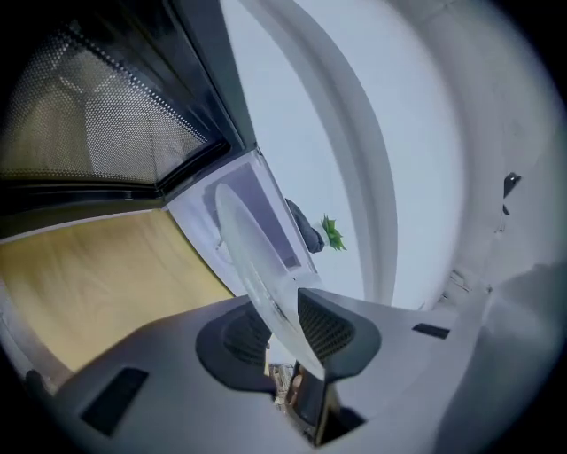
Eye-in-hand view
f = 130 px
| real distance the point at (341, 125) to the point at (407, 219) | 0.58 m |
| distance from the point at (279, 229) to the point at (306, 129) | 0.49 m |
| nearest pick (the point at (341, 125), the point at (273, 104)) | the point at (273, 104) |
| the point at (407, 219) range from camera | 0.55 m |
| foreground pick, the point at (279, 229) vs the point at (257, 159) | the point at (257, 159) |
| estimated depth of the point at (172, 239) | 0.24 m |
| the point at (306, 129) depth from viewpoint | 0.51 m |
